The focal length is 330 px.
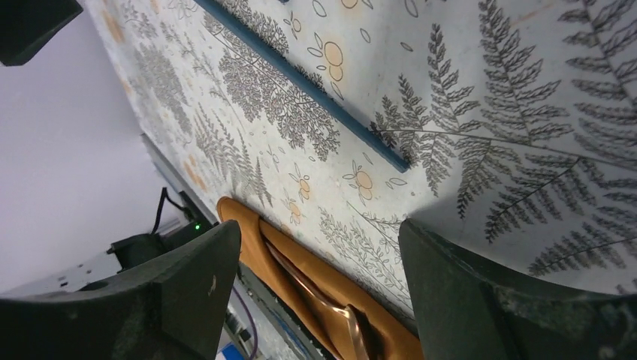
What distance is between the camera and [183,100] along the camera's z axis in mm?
331

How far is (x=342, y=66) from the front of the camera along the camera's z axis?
13.4 centimetres

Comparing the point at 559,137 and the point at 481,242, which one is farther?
the point at 481,242

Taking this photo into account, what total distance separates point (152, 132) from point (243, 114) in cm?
42.0

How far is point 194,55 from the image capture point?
0.25 metres

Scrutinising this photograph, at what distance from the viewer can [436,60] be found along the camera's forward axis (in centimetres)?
10.1

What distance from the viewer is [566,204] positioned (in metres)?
0.09

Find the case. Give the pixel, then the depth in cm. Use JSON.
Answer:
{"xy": [300, 262], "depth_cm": 25.4}

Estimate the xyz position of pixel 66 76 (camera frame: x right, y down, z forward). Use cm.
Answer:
(-44.6, -18.8, 56.1)

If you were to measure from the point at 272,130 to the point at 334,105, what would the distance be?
7.3 cm

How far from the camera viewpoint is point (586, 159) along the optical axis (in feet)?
0.27

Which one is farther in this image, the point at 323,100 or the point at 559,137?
the point at 323,100

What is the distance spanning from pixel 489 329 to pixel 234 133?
0.764 feet

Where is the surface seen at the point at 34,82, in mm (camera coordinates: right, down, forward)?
(-482, -169, 539)

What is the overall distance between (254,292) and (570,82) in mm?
510

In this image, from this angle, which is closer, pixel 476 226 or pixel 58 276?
pixel 476 226

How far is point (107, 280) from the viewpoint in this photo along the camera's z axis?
0.08 m

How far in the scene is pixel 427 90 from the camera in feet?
0.36
